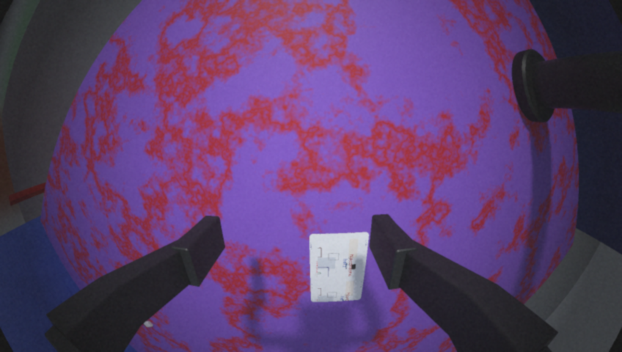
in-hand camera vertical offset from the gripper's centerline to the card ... down: 7.2 cm
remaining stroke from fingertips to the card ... 6.8 cm
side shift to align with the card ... right: 3.4 cm
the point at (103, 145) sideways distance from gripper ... left: 23.9 cm
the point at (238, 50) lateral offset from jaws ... left: 5.2 cm
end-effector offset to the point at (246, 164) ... left: 4.5 cm, then up: 2.6 cm, then forward: 6.9 cm
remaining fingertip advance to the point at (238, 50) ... 6.9 cm
